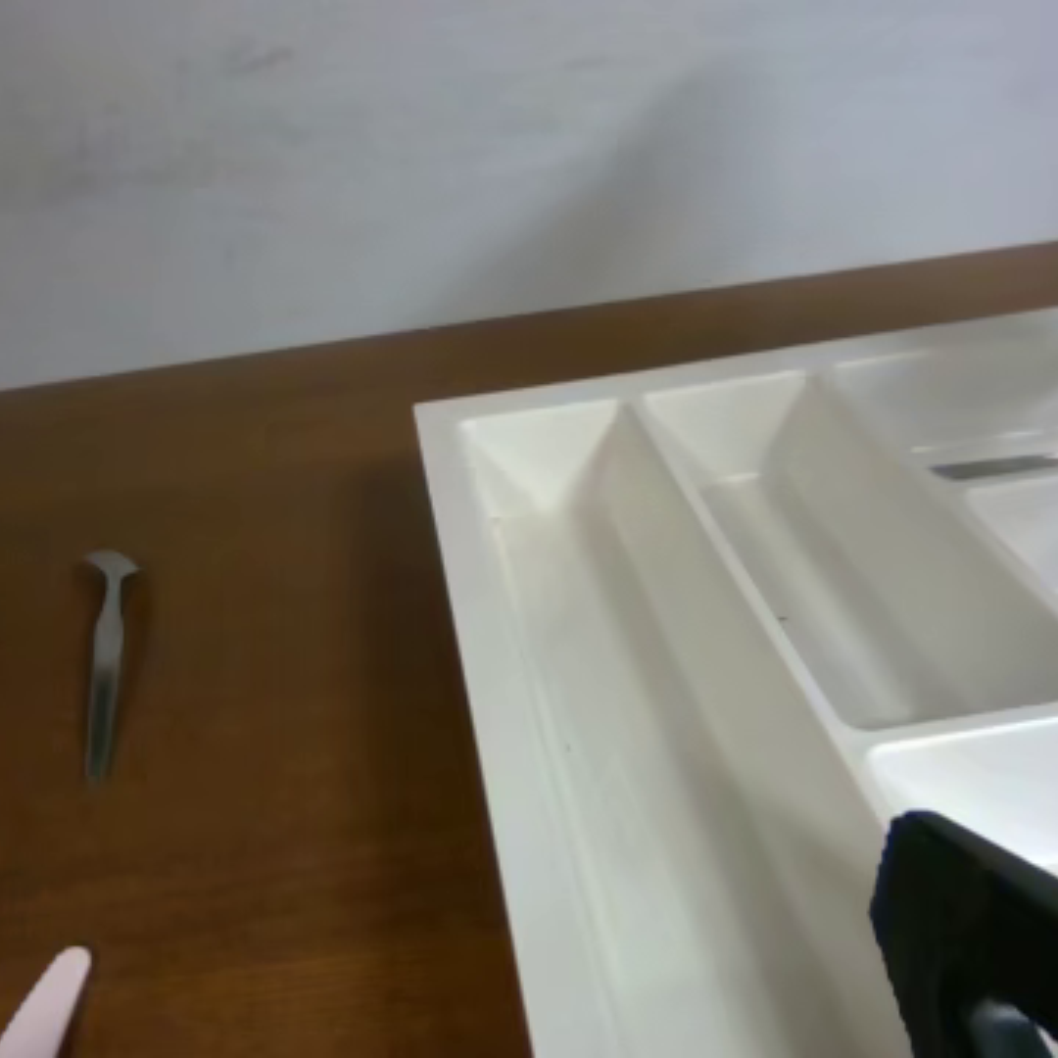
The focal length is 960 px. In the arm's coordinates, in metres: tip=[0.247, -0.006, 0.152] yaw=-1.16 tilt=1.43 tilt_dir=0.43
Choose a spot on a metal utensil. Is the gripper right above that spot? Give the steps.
Metal utensil: at (107, 645)
Spot straight below the gripper: below the picture
Gap right in the picture ≈ -0.150 m
Gap up in the picture ≈ 0.229 m
Picture right, in the arm's axes = (cos(yaw), sin(yaw)) = (cos(-1.16), sin(-1.16)) = (0.399, -0.917)
Picture up, in the arm's axes = (-sin(yaw), cos(yaw)) = (0.917, 0.399)
Move = gap right × picture right + gap up × picture up = -0.150 × (0.399, -0.917) + 0.229 × (0.917, 0.399) = (0.150, 0.229) m
Goal = tip + move = (0.247, -0.006) + (0.150, 0.229) = (0.397, 0.223) m
Length of the move = √(0.150² + 0.229²) = 0.274 m
Lined up (within 0.02 m)? 0.274 ≥ 0.02, so no
